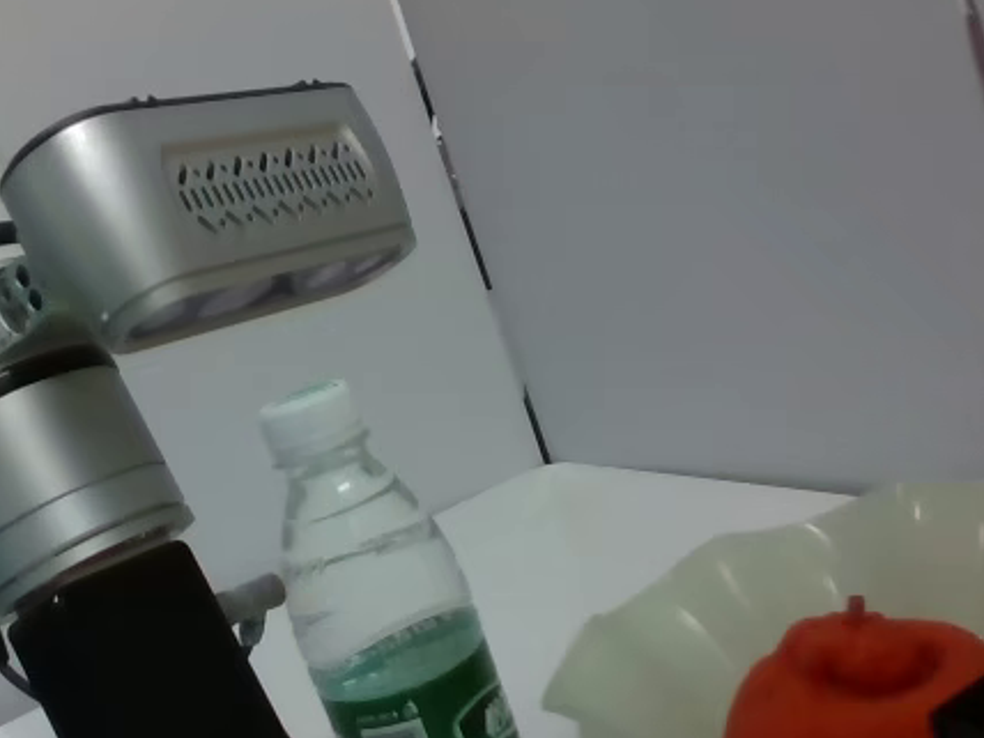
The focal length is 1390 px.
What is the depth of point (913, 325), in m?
0.626
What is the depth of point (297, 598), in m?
0.461
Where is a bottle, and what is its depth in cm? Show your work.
Pixel: (398, 656)
Edge pixels: (313, 685), (479, 618)
Apparent size = √((479 − 313)² + (685 − 618)²) = 179 px
Physical size ≈ 5.9 cm
Depth = focal length × physical size / apparent size = 1390 × 5.9 / 179 = 45.8 cm
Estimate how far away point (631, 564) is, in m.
0.716
